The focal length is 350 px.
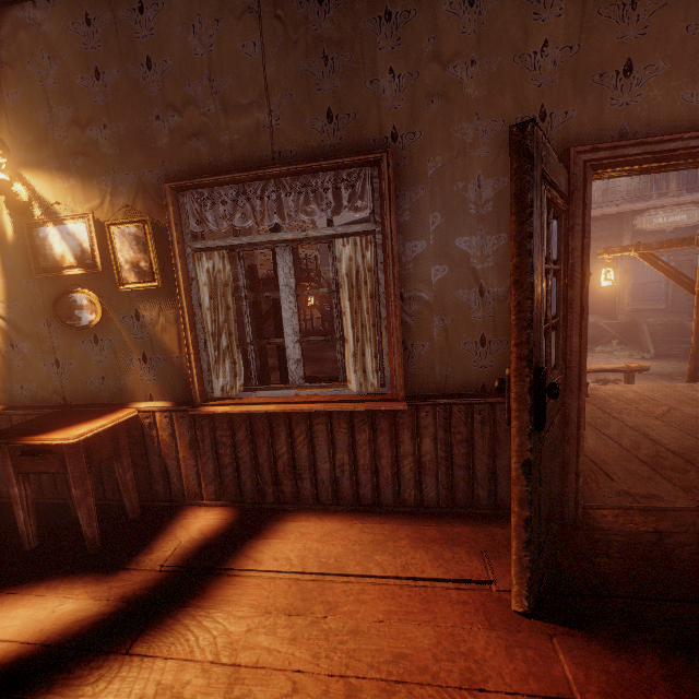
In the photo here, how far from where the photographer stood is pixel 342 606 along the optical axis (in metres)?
1.81

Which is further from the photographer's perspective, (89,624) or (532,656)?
(89,624)

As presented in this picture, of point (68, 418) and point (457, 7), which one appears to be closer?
point (457, 7)

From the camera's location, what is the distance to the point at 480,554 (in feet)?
6.76

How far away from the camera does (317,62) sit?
7.21ft

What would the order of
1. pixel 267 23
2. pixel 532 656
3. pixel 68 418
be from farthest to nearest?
pixel 68 418, pixel 267 23, pixel 532 656

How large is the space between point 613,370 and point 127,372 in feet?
25.4

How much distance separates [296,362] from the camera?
255cm

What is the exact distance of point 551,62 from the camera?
6.59ft

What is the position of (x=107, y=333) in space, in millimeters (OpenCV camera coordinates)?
(-1895, -124, 2738)

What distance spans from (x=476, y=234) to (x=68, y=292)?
3.02m

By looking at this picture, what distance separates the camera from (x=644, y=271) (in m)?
23.2

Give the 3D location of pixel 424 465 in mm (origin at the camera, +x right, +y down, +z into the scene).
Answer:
(531, 825, 2479)

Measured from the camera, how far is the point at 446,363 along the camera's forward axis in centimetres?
238

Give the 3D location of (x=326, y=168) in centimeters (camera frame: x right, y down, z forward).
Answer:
(-15, -115, 222)

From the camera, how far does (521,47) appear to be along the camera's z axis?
6.63ft

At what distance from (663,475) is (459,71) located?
3274mm

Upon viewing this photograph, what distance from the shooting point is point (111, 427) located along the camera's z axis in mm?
2568

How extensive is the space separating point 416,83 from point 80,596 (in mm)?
3615

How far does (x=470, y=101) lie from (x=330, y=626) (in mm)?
2992

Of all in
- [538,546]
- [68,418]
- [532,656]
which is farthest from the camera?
[68,418]

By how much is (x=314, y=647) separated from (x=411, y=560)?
699 mm

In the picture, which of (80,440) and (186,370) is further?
(186,370)
